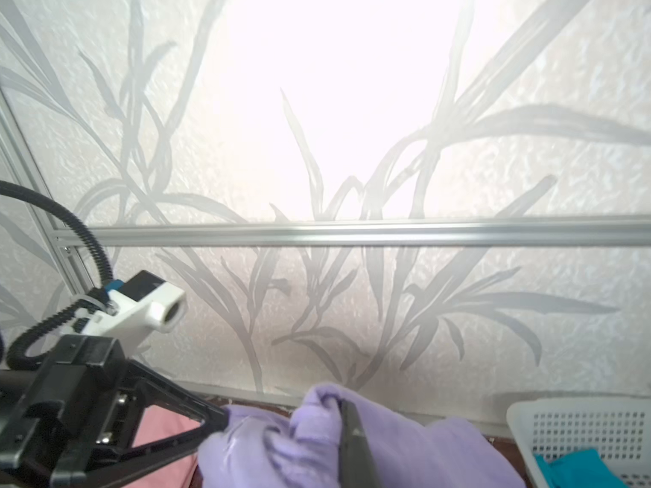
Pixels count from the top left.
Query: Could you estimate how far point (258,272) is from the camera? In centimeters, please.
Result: 57.8 centimeters
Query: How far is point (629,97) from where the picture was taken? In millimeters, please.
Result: 341 millimeters
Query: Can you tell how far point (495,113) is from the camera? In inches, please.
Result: 15.0 inches
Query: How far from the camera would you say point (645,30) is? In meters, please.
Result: 0.318 meters
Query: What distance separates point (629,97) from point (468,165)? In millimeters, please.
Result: 186 millimeters
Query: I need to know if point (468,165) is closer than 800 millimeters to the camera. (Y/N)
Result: Y
